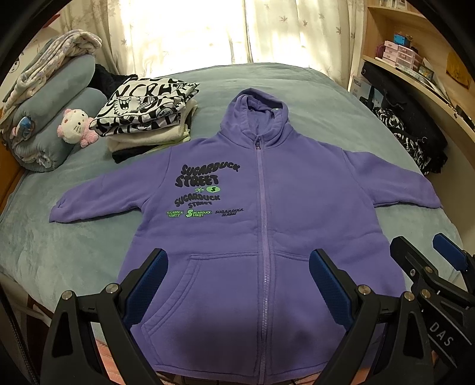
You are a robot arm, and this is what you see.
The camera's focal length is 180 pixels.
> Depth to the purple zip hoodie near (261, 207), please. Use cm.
33.4 centimetres.
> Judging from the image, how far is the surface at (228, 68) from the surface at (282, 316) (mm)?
1281 millimetres.
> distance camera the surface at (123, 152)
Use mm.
478 millimetres.
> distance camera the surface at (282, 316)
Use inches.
8.0 inches.
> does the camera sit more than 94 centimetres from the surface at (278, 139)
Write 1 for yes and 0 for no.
0
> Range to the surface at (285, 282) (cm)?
23.8 centimetres.
